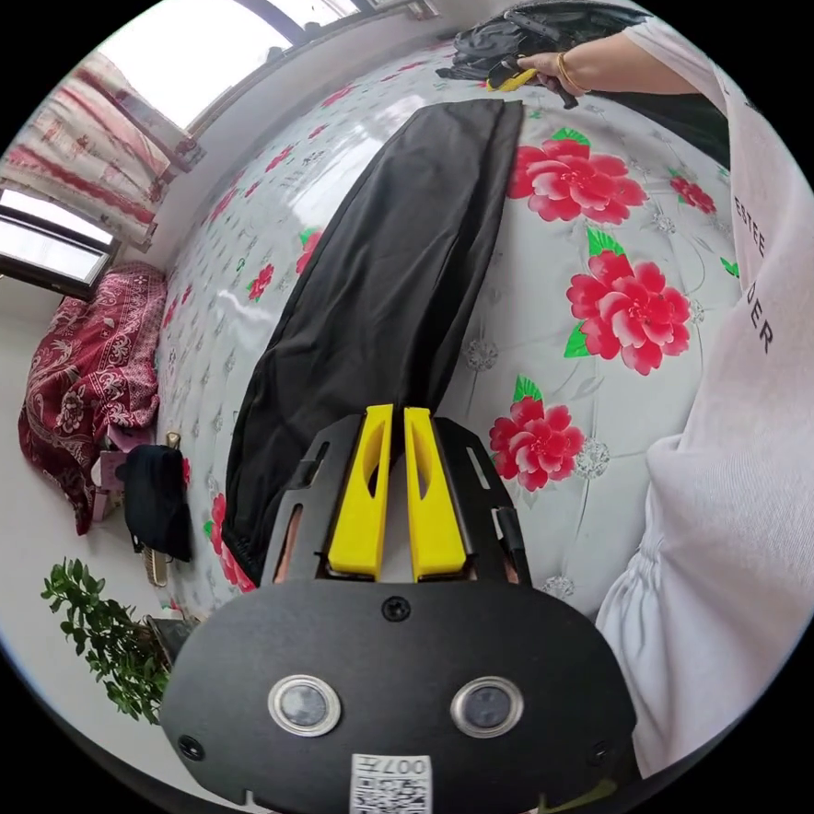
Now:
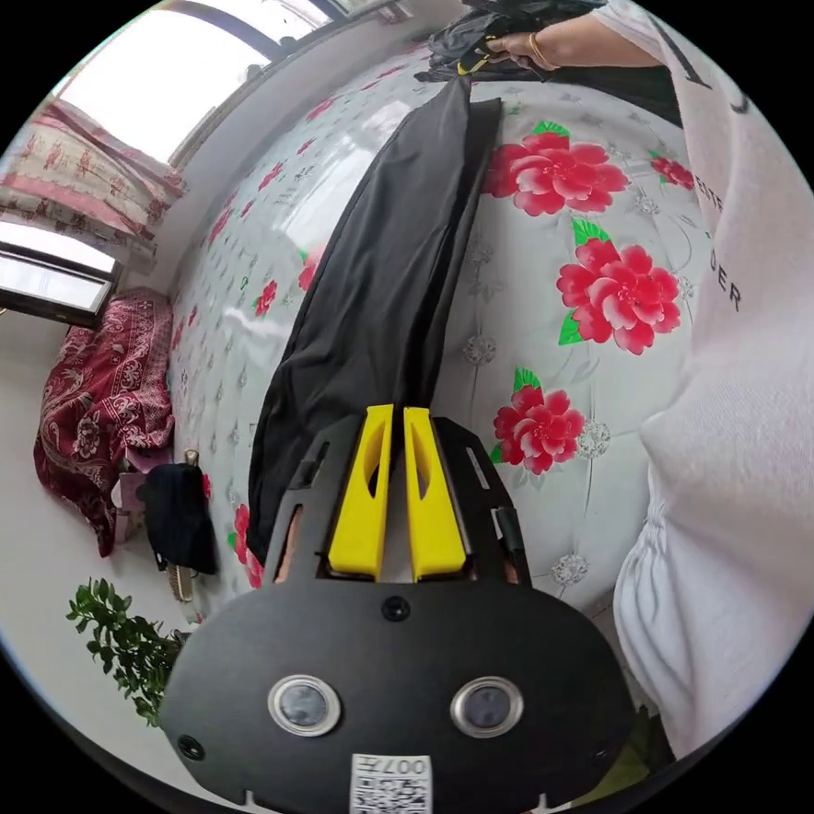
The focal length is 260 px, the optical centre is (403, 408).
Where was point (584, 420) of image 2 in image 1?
[584, 438]
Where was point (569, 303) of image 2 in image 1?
[578, 314]
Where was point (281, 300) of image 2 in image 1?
[276, 285]
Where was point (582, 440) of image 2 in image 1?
[580, 459]
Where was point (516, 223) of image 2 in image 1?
[528, 226]
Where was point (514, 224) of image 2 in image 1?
[526, 227]
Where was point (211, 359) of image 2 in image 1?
[200, 340]
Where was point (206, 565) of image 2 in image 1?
[182, 552]
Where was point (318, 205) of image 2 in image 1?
[324, 191]
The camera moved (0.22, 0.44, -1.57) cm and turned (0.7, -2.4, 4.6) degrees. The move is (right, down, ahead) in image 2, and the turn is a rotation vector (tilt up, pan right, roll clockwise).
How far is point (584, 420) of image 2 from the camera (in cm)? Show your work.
Match in image 1: (584, 438)
Lens distortion: too large to triangulate
Depth ~ 19.0 cm
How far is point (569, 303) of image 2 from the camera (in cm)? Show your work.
Match in image 1: (578, 314)
Lens distortion: too large to triangulate
Depth ~ 20.5 cm
